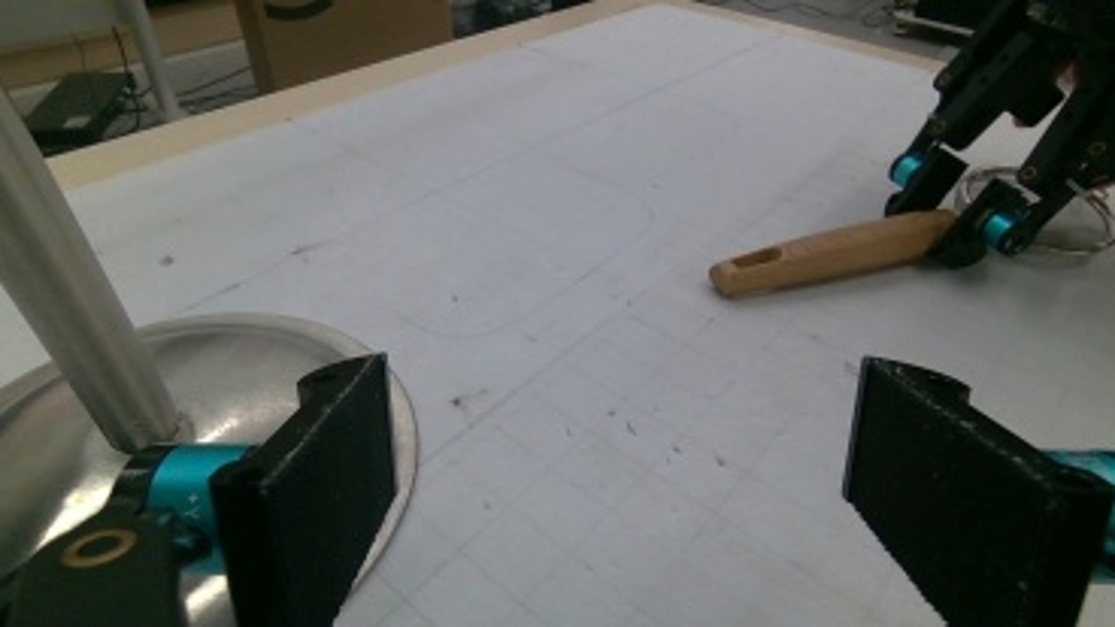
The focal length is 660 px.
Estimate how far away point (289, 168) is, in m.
0.351
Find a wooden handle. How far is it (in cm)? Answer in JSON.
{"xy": [831, 252], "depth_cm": 27.8}
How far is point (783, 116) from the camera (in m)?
0.429
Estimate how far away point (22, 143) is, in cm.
13.3
